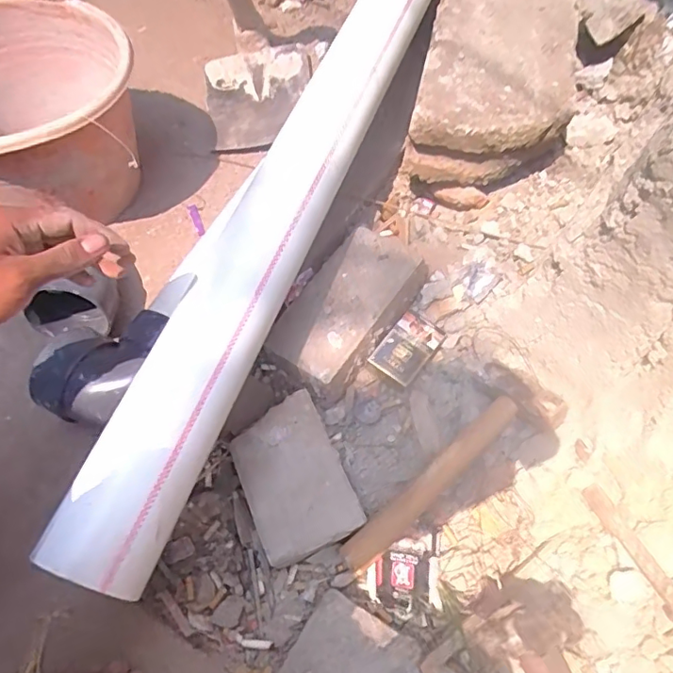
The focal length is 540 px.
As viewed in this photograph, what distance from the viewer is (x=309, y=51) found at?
33.93 inches

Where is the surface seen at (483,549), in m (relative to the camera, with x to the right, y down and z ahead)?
(0.154, 0.223, 0.567)

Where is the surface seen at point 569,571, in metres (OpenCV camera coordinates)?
(0.234, 0.236, 0.542)

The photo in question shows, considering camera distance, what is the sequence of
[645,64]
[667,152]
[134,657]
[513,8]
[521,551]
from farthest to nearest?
[645,64] > [513,8] > [521,551] > [134,657] > [667,152]

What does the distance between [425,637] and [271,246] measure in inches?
16.16

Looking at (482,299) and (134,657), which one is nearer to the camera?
(134,657)

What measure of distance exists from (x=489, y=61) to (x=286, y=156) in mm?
327

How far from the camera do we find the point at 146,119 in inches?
31.57

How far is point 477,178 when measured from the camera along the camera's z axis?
70.3 cm

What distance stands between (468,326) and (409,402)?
5.04 inches

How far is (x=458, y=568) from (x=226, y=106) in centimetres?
72.0

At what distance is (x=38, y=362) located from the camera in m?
0.537

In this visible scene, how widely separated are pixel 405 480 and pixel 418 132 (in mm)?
415

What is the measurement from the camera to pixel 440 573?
0.559 metres

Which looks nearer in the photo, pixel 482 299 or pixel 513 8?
pixel 482 299

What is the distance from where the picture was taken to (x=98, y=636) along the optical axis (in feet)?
1.651

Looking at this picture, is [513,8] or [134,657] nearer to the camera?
[134,657]

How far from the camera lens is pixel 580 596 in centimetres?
53.3

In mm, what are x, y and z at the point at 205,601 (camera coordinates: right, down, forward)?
(-132, 268, 544)

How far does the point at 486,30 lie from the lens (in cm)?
71.7

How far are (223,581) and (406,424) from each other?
0.255m

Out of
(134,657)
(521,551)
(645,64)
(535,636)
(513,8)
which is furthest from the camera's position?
(645,64)

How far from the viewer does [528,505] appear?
0.571 meters
